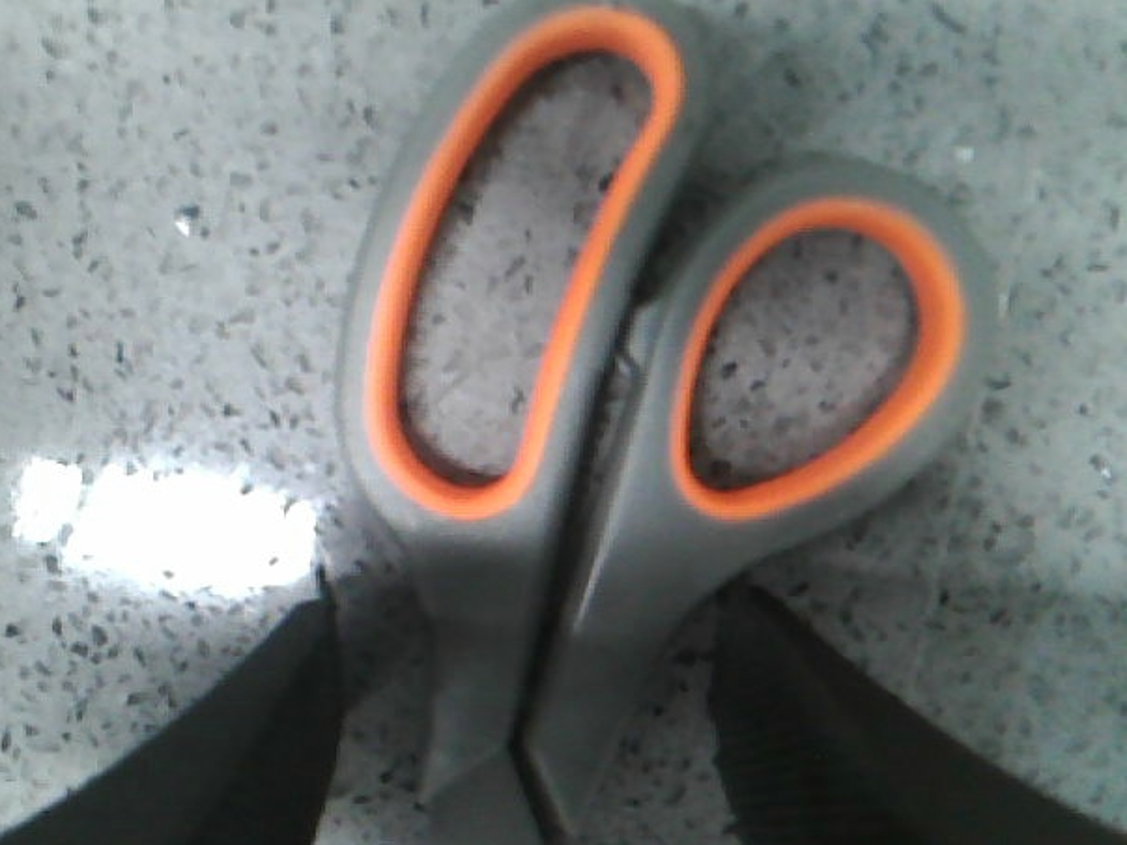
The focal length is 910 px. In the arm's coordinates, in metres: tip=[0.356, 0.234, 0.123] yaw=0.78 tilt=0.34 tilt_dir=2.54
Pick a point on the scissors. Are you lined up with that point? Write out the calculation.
Scissors: pixel (518, 754)
Going straight down, the gripper lands at: (541, 660)
Offset right in the image ≈ -0.003 m
Offset up in the image ≈ -0.013 m
Image right, in the arm's axes = (cos(yaw), sin(yaw)) = (cos(0.78), sin(0.78)) = (0.711, 0.703)
Image up, in the arm's axes = (-sin(yaw), cos(yaw)) = (-0.703, 0.711)
Move = offset right × image right + offset up × image up = -0.003 × (0.711, 0.703) + (-0.013) × (-0.703, 0.711) = (0.007, -0.011) m
Target = tip + move = (0.356, 0.234) + (0.007, -0.011) = (0.363, 0.223) m
Distance to move = √(0.007² + (-0.011)²) = 0.013 m
Lined up (within 0.02 m)? 0.013 < 0.02, so yes
